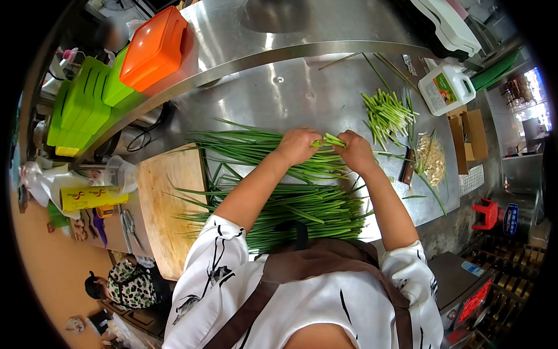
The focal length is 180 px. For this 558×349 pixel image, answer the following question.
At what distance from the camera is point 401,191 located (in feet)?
1.600

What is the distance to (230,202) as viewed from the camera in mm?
325

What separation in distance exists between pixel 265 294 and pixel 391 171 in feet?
1.636

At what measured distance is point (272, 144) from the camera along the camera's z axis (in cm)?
52.6

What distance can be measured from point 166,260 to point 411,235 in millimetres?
784

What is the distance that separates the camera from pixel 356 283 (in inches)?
8.15

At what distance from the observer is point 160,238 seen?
0.537m

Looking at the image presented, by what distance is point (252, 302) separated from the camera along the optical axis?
0.179m

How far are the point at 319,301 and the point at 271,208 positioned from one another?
326 mm

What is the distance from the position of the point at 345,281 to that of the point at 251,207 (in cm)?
21.1

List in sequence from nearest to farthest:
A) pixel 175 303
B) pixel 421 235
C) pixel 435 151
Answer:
pixel 175 303
pixel 435 151
pixel 421 235

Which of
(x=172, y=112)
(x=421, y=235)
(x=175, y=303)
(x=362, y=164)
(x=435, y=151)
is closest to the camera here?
(x=175, y=303)

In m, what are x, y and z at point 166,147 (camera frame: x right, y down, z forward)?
(-0.498, -0.118, 0.644)

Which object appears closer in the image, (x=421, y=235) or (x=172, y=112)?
(x=172, y=112)

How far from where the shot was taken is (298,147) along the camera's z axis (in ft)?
1.271

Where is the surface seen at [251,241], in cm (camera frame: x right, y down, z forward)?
(-9.0, 18.8, 48.9)

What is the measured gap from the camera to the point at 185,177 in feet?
1.726

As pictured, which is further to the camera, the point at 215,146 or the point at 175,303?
the point at 215,146

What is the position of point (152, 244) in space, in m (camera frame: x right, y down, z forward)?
(-0.522, 0.277, 0.541)

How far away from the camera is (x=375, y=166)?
0.353m

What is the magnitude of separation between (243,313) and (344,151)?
14.50 inches

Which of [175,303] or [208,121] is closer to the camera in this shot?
[175,303]

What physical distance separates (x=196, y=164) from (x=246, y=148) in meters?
0.172
